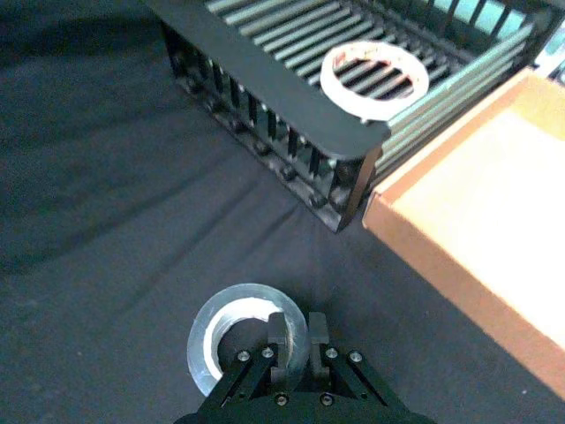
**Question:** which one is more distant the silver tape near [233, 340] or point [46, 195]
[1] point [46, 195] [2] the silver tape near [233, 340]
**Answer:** [1]

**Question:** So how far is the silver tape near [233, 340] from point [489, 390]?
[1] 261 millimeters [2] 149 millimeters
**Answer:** [2]

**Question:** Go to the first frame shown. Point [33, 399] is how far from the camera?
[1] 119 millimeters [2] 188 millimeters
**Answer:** [2]

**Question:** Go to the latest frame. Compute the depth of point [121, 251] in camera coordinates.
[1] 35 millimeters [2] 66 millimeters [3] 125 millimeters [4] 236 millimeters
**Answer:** [4]

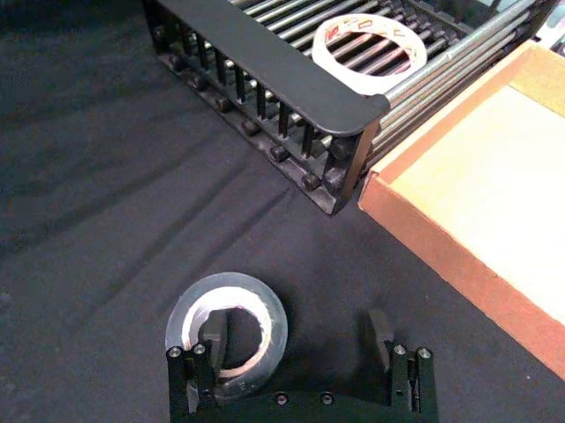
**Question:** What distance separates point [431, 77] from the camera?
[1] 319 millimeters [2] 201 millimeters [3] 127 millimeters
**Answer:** [2]

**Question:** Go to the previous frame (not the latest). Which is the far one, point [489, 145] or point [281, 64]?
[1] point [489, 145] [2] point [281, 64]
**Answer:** [1]

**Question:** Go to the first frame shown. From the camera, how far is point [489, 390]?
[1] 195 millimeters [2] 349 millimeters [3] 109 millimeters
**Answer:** [1]

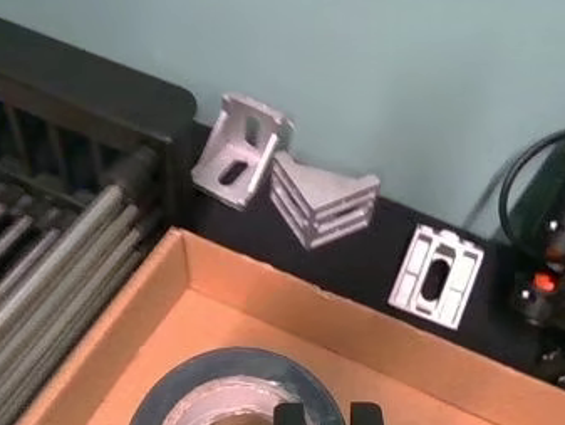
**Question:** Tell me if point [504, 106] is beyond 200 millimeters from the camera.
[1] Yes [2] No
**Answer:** [1]

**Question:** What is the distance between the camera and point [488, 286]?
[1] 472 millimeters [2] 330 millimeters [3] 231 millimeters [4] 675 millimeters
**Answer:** [2]

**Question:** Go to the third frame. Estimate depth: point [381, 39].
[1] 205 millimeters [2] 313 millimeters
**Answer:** [2]

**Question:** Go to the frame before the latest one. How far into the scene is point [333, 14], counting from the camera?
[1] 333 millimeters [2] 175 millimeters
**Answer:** [1]

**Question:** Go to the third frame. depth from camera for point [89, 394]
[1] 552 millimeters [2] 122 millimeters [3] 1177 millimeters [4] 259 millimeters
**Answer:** [4]

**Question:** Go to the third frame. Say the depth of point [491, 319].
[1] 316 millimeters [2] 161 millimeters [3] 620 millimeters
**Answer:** [1]

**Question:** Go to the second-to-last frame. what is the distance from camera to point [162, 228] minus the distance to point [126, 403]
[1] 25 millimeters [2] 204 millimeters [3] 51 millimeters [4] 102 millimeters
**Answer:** [3]

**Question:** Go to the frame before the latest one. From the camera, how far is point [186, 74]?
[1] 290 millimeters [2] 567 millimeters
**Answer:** [1]

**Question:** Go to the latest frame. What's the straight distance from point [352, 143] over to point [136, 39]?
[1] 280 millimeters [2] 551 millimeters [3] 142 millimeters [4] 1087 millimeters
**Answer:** [3]

